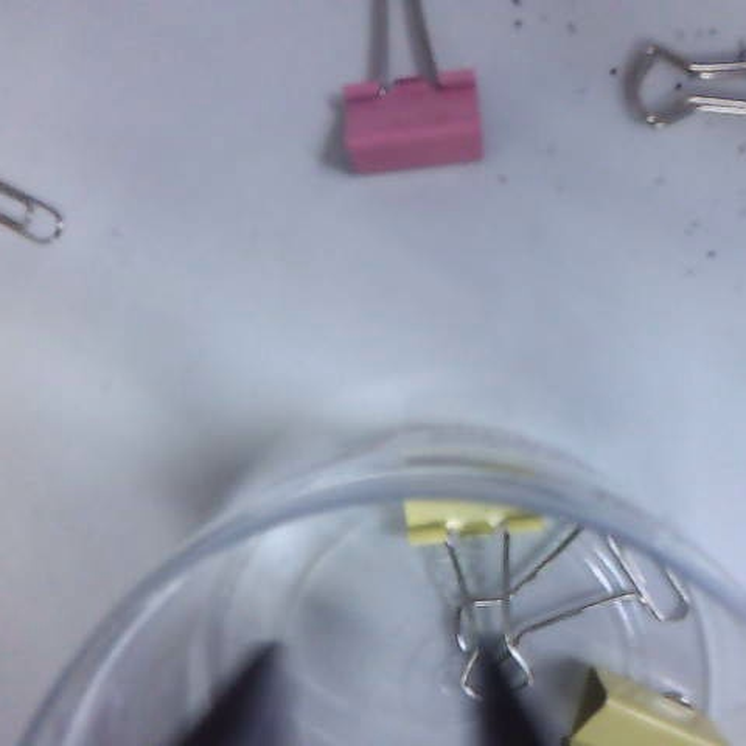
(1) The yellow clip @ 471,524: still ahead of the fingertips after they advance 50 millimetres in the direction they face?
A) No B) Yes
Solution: A)
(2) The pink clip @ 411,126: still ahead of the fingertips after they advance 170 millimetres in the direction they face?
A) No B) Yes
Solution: A)
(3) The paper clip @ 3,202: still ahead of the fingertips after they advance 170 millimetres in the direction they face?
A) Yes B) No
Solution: B)
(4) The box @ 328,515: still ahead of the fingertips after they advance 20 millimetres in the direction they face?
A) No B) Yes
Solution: B)
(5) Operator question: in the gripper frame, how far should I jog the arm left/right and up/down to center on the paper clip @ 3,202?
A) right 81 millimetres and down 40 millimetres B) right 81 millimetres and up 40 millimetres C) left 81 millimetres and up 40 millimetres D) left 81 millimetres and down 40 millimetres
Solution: C)
